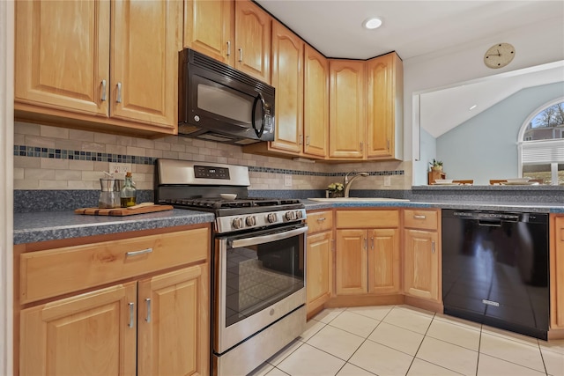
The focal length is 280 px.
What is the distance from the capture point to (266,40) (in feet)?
6.91

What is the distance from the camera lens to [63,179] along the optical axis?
4.53ft

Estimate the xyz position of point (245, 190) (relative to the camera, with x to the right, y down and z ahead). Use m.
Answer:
(-0.30, 0.02, 2.23)

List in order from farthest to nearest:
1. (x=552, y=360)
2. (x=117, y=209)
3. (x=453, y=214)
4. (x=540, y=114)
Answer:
(x=540, y=114), (x=453, y=214), (x=552, y=360), (x=117, y=209)

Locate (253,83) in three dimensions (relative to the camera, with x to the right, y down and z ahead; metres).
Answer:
(-0.20, -0.74, 1.93)

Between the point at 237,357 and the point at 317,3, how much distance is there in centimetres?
233

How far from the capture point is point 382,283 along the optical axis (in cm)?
231

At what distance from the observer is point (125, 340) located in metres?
1.04

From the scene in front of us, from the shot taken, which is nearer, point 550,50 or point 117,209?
point 117,209

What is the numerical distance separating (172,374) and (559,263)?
7.67ft

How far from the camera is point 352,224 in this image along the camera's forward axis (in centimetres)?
229

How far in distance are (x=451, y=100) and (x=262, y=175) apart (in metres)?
4.34

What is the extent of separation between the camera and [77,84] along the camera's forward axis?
1210mm

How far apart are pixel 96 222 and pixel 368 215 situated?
75.0 inches

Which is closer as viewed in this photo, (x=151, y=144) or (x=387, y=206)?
(x=151, y=144)

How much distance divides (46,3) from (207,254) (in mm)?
1232

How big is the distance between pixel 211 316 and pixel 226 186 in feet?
3.23

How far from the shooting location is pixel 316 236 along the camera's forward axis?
2082 millimetres

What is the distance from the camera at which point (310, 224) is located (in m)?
2.02

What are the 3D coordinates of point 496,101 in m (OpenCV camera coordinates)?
(4.78, -1.93, 6.14)

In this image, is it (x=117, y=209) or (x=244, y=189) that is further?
(x=244, y=189)

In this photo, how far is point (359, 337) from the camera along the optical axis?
6.02 feet

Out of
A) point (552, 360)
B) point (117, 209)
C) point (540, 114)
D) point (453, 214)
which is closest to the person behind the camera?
point (117, 209)
